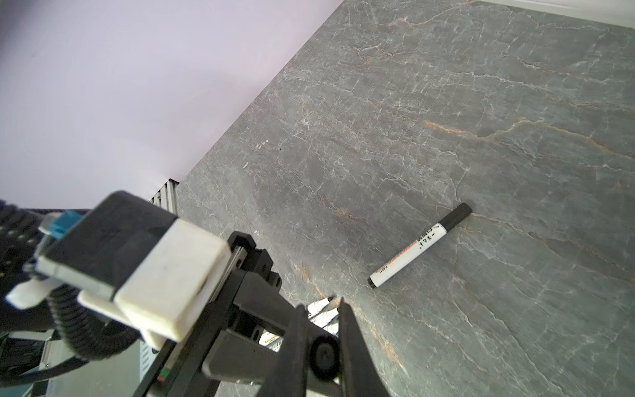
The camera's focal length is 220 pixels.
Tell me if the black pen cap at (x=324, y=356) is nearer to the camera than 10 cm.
Yes.
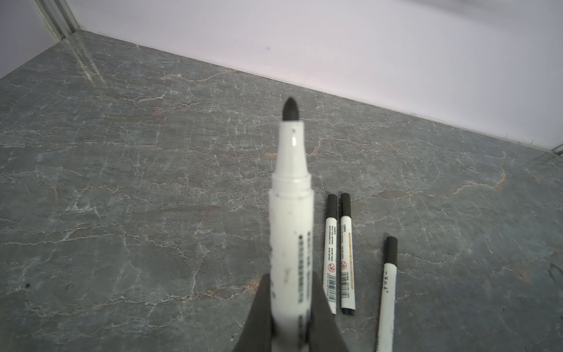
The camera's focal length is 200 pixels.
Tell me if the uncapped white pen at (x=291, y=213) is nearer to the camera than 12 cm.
Yes.
